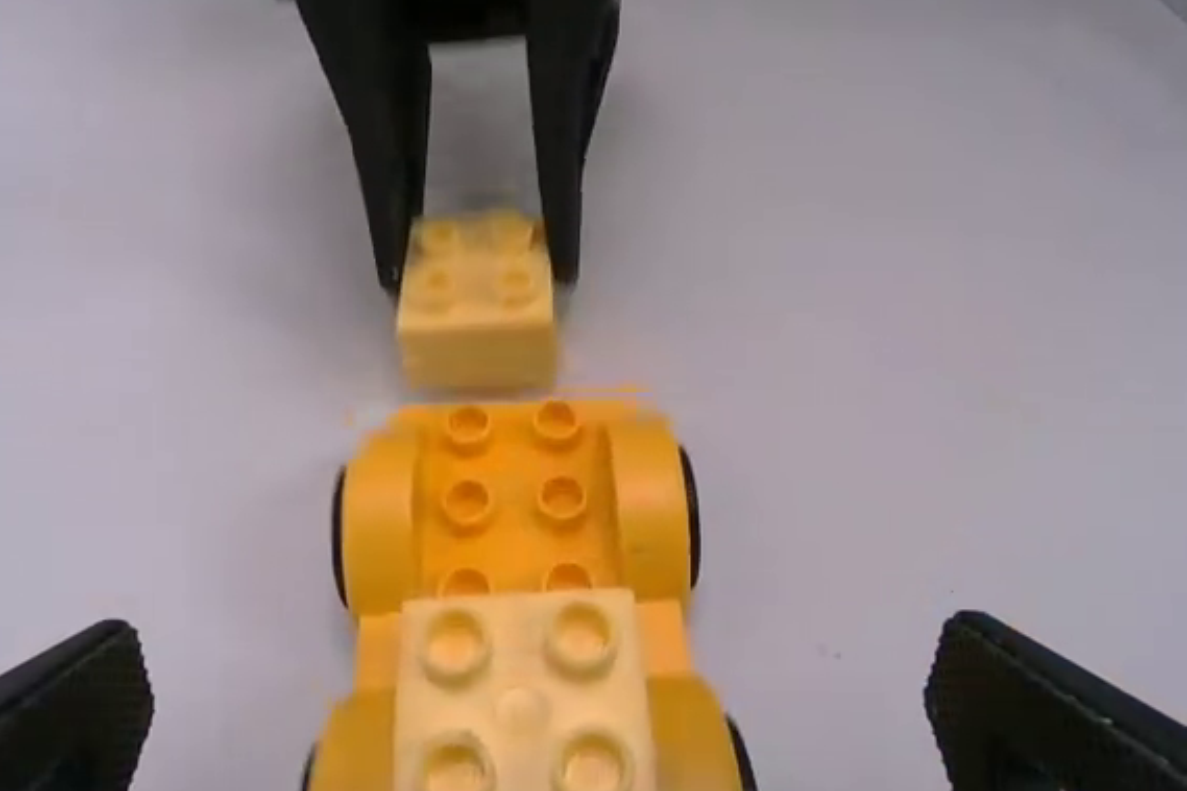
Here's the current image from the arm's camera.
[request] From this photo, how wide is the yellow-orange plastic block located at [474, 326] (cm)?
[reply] I'd put it at 3.2 centimeters.
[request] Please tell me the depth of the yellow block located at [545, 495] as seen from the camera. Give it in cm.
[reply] Estimated at 14.2 centimeters.
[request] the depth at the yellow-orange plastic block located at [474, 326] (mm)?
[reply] I'd say 168 millimeters.
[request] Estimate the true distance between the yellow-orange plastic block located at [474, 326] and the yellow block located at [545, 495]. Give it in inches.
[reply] roughly 1.7 inches
